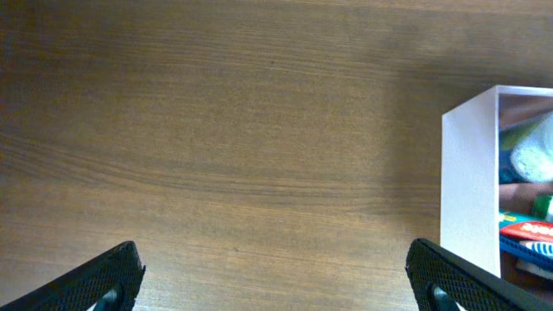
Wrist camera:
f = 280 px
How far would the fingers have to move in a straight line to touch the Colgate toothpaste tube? 32.6 centimetres
